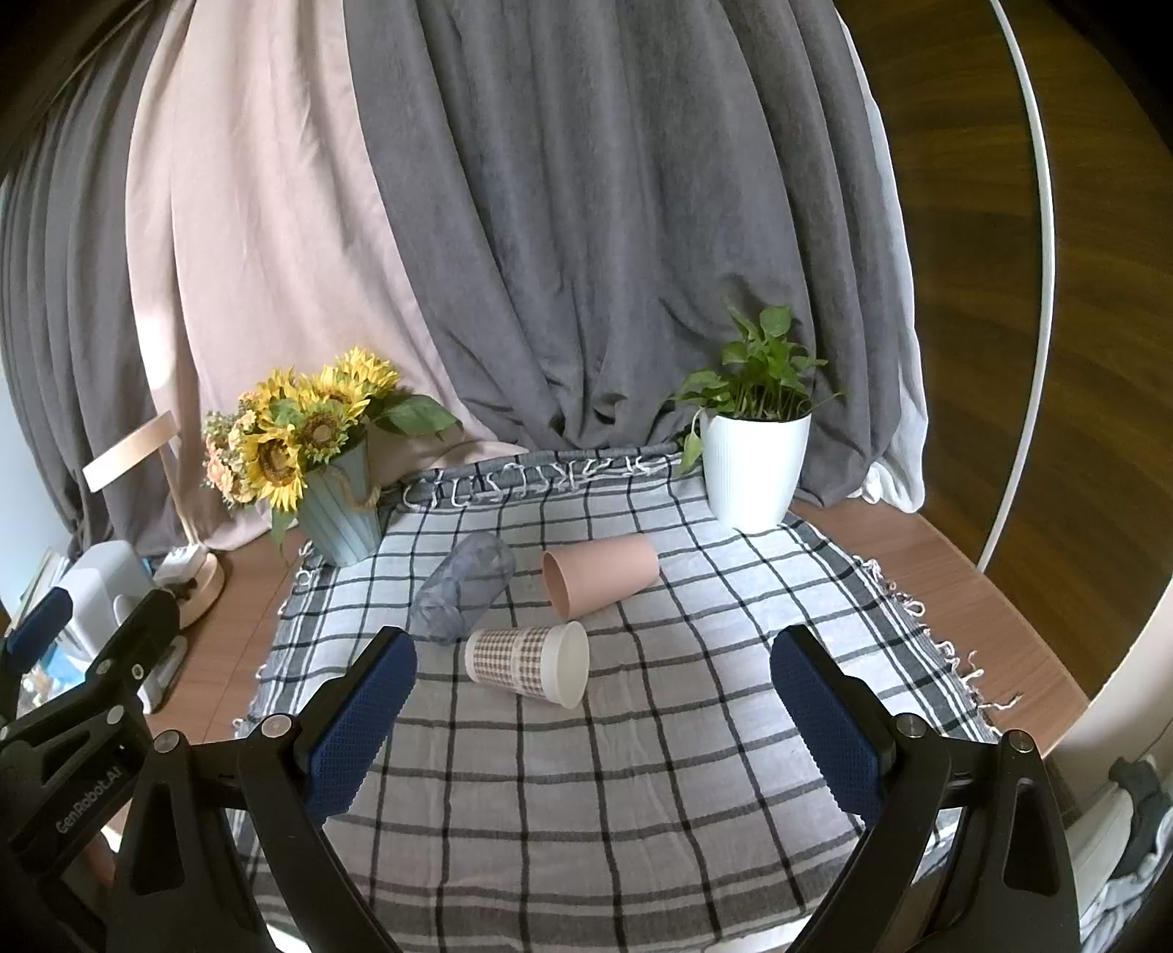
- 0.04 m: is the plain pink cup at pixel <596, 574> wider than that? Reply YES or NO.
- YES
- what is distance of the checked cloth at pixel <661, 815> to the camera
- Approx. 0.272 m
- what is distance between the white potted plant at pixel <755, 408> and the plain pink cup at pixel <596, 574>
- Approx. 0.274 m
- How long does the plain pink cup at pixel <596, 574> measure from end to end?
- Approx. 0.124 m
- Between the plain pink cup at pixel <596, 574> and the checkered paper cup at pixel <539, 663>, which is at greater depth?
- The plain pink cup
